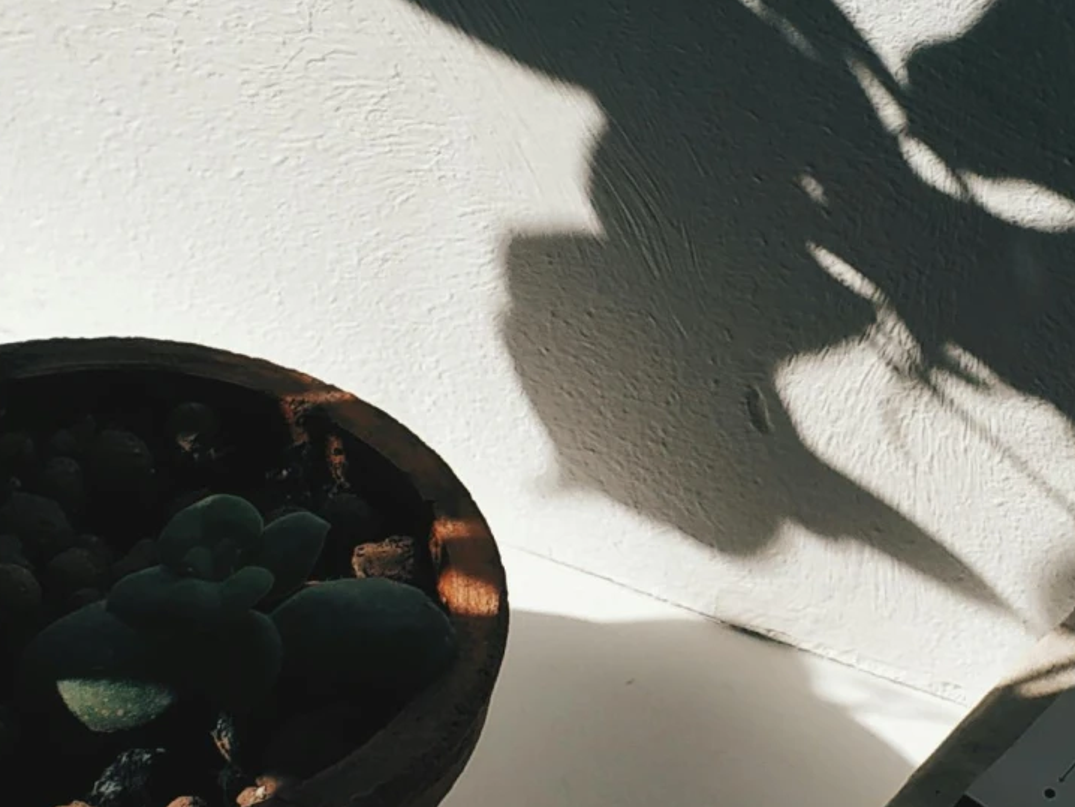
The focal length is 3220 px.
Input: Report the longest visible dimension of the succulent plant seen at x=235, y=626. Answer in cm.
Output: About 4.9 cm.
